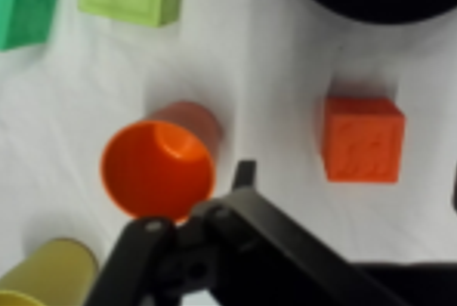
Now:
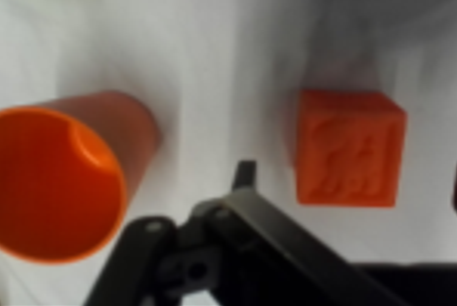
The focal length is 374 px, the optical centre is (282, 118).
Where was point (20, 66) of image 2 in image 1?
[118, 85]
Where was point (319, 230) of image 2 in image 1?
[341, 202]
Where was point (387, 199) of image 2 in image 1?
[392, 176]
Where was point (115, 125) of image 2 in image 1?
[201, 129]
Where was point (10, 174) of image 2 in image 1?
[126, 164]
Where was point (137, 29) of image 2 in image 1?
[204, 56]
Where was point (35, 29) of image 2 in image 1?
[130, 58]
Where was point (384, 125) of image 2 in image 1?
[388, 124]
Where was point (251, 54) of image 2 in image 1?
[289, 72]
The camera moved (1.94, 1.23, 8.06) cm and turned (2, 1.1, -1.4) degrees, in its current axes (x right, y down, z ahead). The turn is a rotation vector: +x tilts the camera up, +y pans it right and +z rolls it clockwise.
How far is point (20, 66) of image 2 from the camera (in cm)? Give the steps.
Match in image 1: (118, 85)
Lens distortion: small
With the camera's turn undone = (118, 85) rotated by (-2, -1.1, 1.4) degrees = (111, 94)
Parallax in x = 111 − 20 = 91 px
Pixels from centre = 111 − 282 = -171 px
Depth = (focal length × move right − pixels from centre × move ahead) ÷ parallax = (374 × 1.94 − (-171) × 8.06) ÷ 91 = (725.56 − (-1378.26)) ÷ 91 = 2103.82 ÷ 91 = 23.1 cm
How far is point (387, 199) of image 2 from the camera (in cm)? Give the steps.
Match in image 1: (392, 176)
Lens distortion: small
With the camera's turn undone = (392, 176) rotated by (-2, -1.1, 1.4) degrees = (383, 192)
Parallax in y = 192 − 199 = -7 px, too small to triangulate
Estimated depth ≈ 19.3 cm
